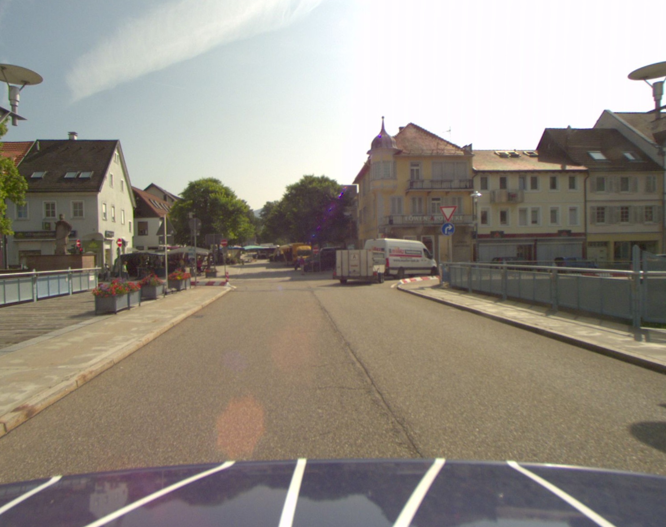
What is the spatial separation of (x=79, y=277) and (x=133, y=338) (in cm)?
1035

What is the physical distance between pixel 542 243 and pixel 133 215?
138ft

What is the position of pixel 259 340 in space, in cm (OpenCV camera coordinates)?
(-147, 149, 794)

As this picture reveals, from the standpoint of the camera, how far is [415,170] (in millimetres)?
37764

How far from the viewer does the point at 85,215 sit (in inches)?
1301

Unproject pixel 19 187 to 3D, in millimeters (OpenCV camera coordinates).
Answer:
(-17827, -4281, 21800)

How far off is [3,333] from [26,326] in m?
0.90

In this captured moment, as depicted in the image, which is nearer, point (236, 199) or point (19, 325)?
point (19, 325)

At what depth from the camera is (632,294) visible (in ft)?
26.0

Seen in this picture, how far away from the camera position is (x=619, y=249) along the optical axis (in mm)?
42312

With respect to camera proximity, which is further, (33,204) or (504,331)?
(33,204)

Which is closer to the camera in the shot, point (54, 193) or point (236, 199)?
point (54, 193)

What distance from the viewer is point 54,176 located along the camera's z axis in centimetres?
3376

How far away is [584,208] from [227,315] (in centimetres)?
3977

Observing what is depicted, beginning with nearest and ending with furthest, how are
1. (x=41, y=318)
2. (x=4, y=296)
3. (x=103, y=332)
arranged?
(x=103, y=332)
(x=41, y=318)
(x=4, y=296)

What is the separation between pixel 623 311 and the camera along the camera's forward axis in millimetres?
8101

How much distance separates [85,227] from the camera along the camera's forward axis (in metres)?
33.1

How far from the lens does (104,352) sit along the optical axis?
6.65m

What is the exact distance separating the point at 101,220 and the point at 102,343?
31169 millimetres

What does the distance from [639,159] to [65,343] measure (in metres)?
50.6

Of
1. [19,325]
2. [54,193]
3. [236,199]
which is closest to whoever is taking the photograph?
[19,325]

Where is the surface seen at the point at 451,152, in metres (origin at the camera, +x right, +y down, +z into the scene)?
(10.49, -10.05, 37.79)

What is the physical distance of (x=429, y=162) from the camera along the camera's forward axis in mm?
37575
